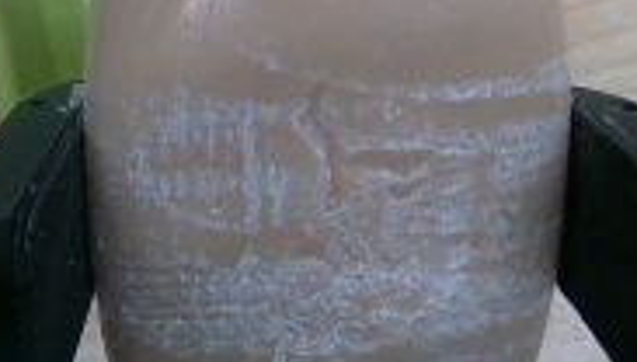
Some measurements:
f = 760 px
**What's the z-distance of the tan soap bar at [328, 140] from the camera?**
70 mm

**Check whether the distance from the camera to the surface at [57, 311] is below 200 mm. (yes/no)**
yes

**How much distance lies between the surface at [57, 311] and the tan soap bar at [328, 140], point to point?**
32 mm

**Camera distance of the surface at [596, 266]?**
84 mm

